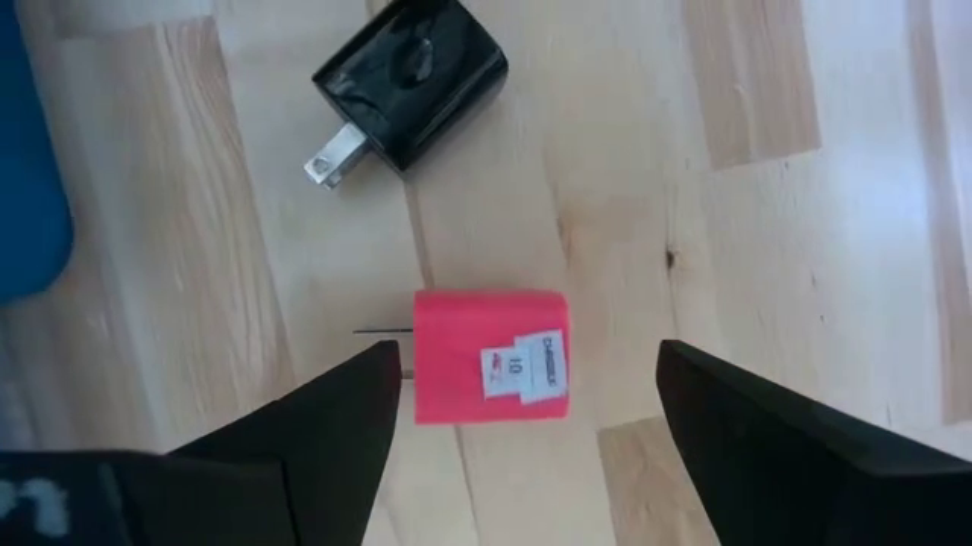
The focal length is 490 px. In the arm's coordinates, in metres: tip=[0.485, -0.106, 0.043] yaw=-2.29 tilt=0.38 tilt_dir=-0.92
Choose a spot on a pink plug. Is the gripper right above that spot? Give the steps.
Pink plug: at (489, 360)
Spot straight below the gripper: (527, 356)
Error right in the picture ≈ -0.009 m
Error up in the picture ≈ 0.000 m
Picture right, in the arm's axes = (cos(yaw), sin(yaw)) = (cos(-2.29), sin(-2.29)) = (-0.659, -0.752)
Picture up, in the arm's axes = (-sin(yaw), cos(yaw)) = (0.752, -0.659)
Move = error right · picture right + error up · picture up = -0.009 · (-0.659, -0.752) + 0.000 · (0.752, -0.659) = (0.006, 0.007) m
Goal = tip + move = (0.485, -0.106) + (0.006, 0.007) = (0.491, -0.099) m
Length of the move = √(0.006² + 0.007²) = 0.009 m
Lined up (within 0.02 m)? 0.009 < 0.02, so yes
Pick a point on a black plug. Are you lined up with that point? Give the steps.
Black plug: at (406, 75)
Spot straight below the gripper: (527, 356)
Error right in the picture ≈ -0.029 m
Error up in the picture ≈ 0.068 m
Picture right, in the arm's axes = (cos(yaw), sin(yaw)) = (cos(-2.29), sin(-2.29)) = (-0.659, -0.752)
Picture up, in the arm's axes = (-sin(yaw), cos(yaw)) = (0.752, -0.659)
Move = error right · picture right + error up · picture up = -0.029 · (-0.659, -0.752) + 0.068 · (0.752, -0.659) = (0.070, -0.023) m
Goal = tip + move = (0.485, -0.106) + (0.070, -0.023) = (0.555, -0.129) m
Length of the move = √(0.070² + (-0.023)²) = 0.074 m
Lined up (within 0.02 m)? 0.074 ≥ 0.02, so no
